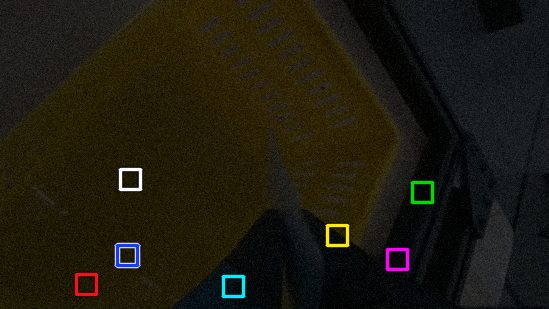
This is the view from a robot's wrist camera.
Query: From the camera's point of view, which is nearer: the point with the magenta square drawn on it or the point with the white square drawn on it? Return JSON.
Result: {"result": "point with the white square drawn on it"}
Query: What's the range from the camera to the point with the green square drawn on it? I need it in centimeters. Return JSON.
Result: {"result_cm": 27.9}
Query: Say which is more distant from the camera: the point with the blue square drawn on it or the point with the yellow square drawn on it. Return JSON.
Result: {"result": "point with the blue square drawn on it"}
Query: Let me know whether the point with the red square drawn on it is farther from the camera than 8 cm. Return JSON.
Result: {"result": true}
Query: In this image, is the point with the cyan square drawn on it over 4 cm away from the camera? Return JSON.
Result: {"result": true}
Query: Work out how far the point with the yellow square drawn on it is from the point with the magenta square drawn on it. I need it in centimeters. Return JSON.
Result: {"result_cm": 18.3}
